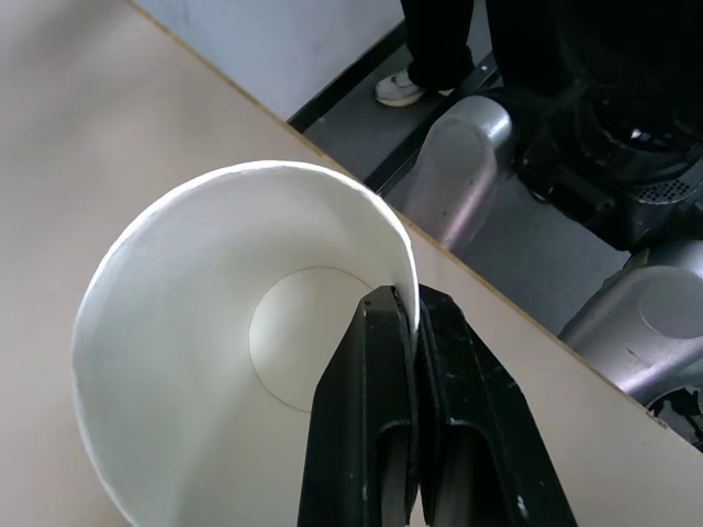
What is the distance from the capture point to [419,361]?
0.233 ft

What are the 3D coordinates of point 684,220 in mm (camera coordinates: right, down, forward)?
(273, -38, 348)

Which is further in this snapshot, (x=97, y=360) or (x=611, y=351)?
(x=611, y=351)

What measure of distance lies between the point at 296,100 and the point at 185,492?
94.9 cm

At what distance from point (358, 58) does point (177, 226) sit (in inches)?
40.16

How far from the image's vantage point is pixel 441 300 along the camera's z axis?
0.08 m

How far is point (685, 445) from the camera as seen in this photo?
227 mm

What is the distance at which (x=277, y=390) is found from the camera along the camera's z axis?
138 millimetres

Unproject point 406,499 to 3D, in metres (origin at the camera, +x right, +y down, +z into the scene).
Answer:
(0.008, 0.035, 0.064)

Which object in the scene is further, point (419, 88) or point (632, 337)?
point (419, 88)

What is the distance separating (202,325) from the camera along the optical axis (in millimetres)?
121

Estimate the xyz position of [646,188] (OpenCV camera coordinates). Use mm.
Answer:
(240, -64, 346)

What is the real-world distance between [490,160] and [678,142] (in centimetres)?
14.1

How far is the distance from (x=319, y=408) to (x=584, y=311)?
41.0 centimetres

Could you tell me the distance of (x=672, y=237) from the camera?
0.36 meters

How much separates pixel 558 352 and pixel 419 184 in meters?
0.26

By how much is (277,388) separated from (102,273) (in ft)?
0.24

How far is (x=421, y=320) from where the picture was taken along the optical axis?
0.07 meters

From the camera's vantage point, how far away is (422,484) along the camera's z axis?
0.221 ft

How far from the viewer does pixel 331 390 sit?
0.07 m

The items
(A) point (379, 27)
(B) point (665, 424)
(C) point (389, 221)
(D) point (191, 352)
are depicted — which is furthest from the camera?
(A) point (379, 27)

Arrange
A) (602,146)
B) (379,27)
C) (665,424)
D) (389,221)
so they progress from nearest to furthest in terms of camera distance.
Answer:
(389,221)
(665,424)
(602,146)
(379,27)

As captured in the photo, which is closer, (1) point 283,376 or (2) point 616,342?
(1) point 283,376
